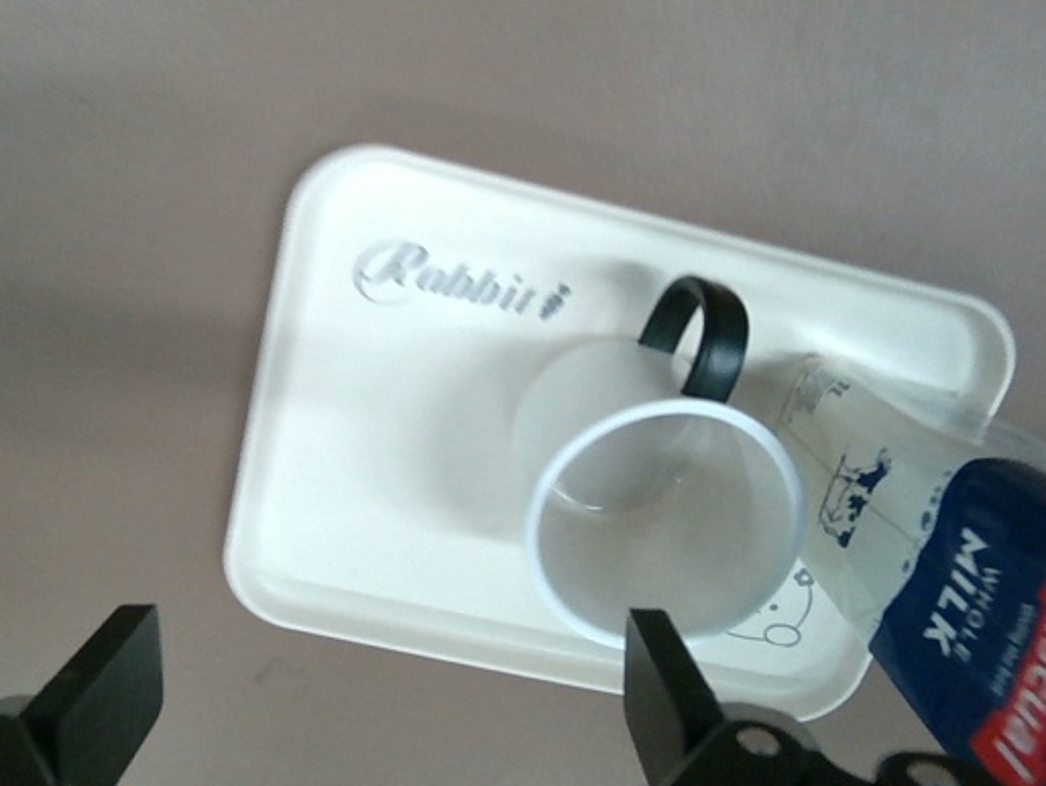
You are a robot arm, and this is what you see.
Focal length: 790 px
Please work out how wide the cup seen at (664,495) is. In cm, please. around 8.4 cm
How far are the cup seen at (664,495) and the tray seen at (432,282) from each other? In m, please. around 0.140 m
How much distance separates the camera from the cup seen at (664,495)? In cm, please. around 34.7 cm
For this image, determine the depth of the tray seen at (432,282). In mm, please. around 318 mm
